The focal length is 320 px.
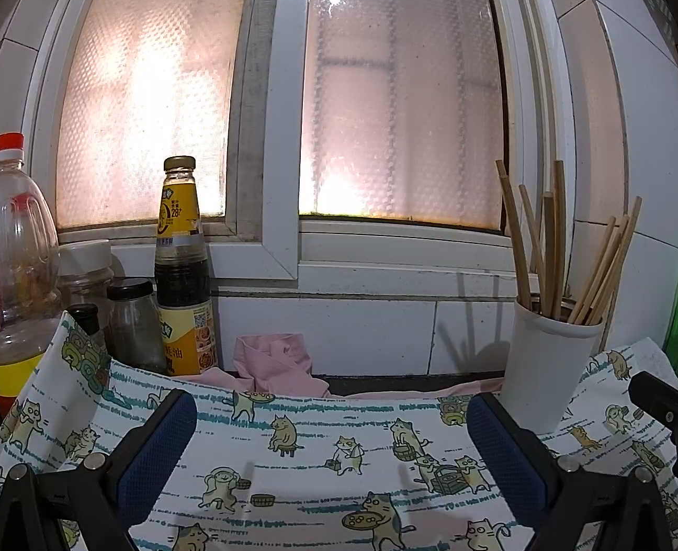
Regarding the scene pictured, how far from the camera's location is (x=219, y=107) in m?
0.326

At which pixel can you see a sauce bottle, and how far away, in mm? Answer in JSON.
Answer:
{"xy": [184, 275], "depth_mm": 276}

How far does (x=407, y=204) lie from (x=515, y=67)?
11.45 inches

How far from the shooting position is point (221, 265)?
334 millimetres

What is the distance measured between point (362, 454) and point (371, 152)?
0.359 meters

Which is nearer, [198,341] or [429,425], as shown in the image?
[429,425]

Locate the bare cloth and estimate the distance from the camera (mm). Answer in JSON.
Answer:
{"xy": [310, 479], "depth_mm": 195}

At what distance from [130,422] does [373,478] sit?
0.202m

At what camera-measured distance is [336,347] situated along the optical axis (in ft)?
1.149

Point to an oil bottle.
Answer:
(12, 275)

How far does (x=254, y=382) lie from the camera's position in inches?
11.27

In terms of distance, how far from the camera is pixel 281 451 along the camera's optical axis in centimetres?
22.0

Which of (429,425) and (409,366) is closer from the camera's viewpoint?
(429,425)

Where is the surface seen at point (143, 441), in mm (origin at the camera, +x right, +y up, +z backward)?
(-54, -45, -67)

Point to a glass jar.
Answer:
[135,325]

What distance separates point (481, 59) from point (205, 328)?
53.1cm

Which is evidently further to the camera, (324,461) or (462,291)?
(462,291)

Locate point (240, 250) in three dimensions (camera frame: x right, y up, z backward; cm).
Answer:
(-10.5, 2.8, -33.2)

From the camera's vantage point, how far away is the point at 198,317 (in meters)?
0.286

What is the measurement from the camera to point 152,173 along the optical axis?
345 mm

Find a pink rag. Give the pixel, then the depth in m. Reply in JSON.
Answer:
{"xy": [276, 361], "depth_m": 0.296}

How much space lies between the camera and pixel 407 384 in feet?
1.126
